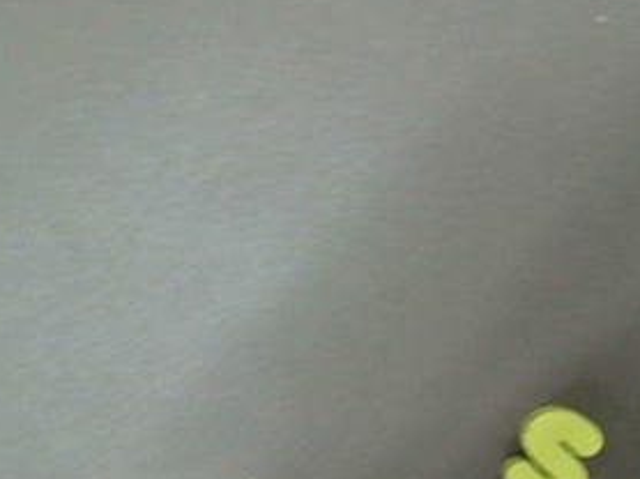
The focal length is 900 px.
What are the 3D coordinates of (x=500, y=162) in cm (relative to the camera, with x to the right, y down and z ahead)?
(4.5, -1.9, 22.2)

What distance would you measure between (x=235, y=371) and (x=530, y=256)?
79 millimetres

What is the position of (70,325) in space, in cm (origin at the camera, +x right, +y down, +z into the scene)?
(-6.2, 2.2, 22.4)

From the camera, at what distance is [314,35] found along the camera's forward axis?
0.739ft

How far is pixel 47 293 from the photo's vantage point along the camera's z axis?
0.225 metres

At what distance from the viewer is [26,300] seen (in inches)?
8.85

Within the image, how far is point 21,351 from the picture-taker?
0.736 feet

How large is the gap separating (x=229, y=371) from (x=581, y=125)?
4.21 inches

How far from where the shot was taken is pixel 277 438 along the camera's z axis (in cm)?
22.1

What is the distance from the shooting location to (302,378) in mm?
221

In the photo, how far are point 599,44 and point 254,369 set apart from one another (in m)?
0.118

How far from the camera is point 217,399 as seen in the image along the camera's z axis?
22.2cm

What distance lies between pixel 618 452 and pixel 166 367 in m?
0.115

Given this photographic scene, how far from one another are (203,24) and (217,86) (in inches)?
0.61

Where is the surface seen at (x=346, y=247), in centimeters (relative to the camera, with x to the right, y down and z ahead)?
(0.7, 0.2, 22.2)

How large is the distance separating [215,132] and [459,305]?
7.4 centimetres

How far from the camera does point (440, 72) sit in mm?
224

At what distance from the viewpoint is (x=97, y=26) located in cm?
22.7
